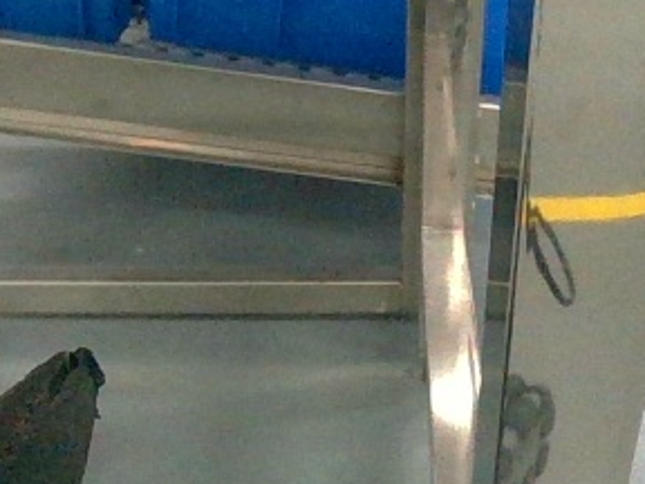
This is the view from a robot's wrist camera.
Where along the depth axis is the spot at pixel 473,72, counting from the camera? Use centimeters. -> Depth: 71.2 centimeters.
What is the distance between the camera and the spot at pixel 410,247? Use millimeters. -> Somewhere near 870 millimeters.
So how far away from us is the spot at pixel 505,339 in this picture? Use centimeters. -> Looks like 23.1 centimeters.
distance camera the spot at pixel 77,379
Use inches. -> Approximately 4.0 inches.
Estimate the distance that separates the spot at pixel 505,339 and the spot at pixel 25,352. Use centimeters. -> Close to 82.9 centimeters.
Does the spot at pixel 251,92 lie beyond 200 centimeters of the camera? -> No.
